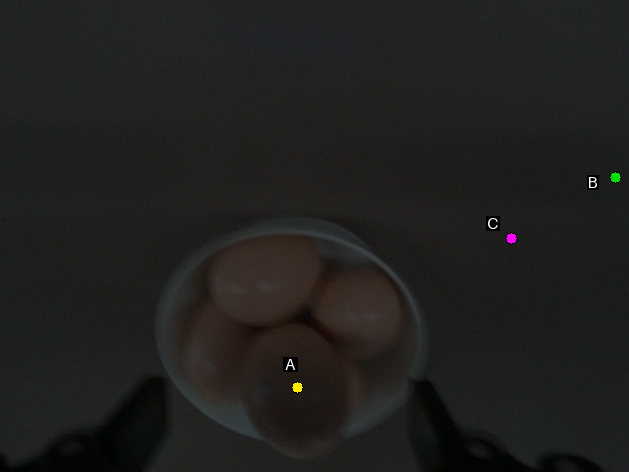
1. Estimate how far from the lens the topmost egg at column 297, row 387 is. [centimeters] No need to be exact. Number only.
16
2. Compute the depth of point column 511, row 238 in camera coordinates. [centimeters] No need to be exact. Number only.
21
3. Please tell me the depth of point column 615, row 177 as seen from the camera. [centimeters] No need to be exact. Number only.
20
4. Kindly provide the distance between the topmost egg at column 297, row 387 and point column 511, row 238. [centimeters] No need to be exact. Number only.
13
